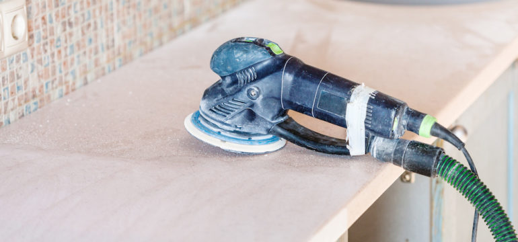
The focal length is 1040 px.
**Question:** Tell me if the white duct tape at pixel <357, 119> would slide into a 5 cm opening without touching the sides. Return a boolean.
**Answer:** True

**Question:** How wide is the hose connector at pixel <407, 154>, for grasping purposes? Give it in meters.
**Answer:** About 0.042 m

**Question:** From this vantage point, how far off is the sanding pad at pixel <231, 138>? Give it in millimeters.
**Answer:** About 1545 mm

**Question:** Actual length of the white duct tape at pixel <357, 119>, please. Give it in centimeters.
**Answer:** About 10.3 cm

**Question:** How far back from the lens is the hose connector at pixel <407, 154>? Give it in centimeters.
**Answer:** About 148.8 cm

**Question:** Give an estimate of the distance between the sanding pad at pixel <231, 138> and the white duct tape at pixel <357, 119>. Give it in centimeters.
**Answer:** About 19.4 cm

